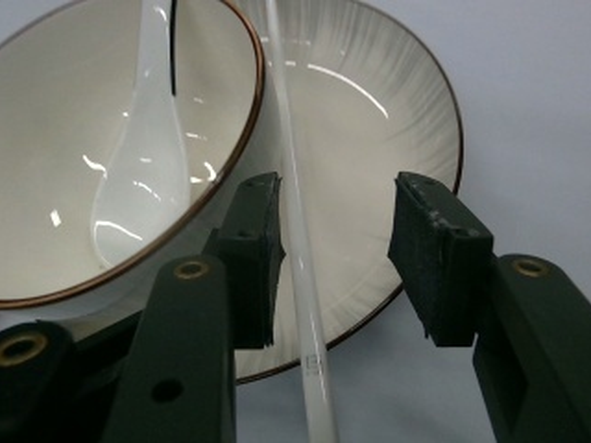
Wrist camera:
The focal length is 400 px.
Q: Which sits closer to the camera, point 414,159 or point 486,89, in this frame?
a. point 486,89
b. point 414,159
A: b
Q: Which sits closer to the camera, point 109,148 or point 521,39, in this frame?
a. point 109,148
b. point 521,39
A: a
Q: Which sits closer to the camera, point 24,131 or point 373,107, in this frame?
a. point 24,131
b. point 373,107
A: a
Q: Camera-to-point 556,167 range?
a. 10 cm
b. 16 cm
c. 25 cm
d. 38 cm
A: b
